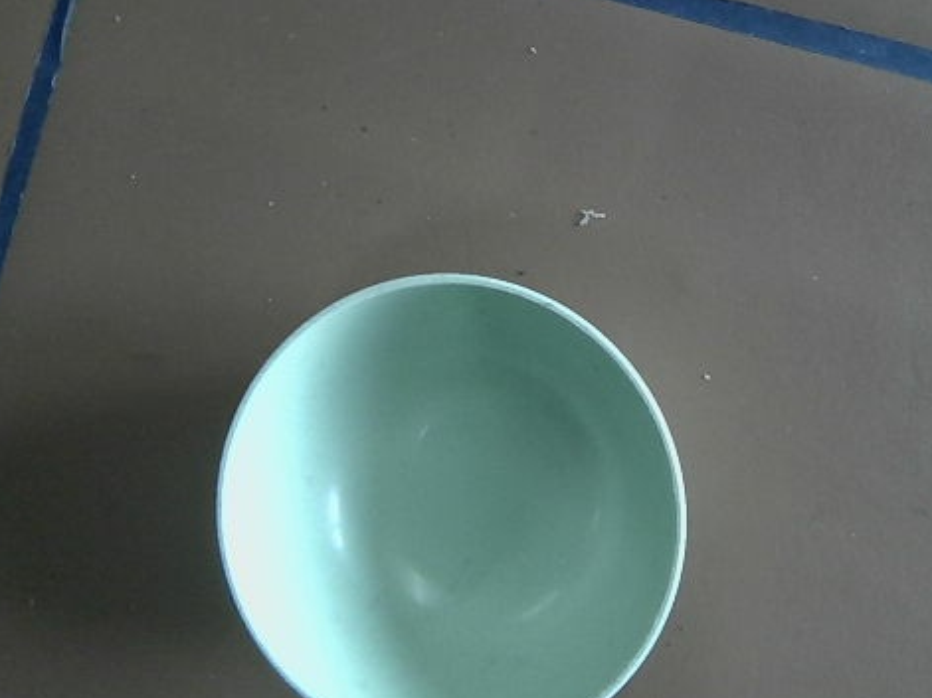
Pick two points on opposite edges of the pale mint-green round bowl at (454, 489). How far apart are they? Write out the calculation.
Real size ≈ 13.4 cm
Edge pixels: (218, 515), (683, 515)
Size in the image = 683 − 218 = 465 px
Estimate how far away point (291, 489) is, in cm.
28.3
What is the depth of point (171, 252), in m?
0.328
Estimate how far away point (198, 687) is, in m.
0.324
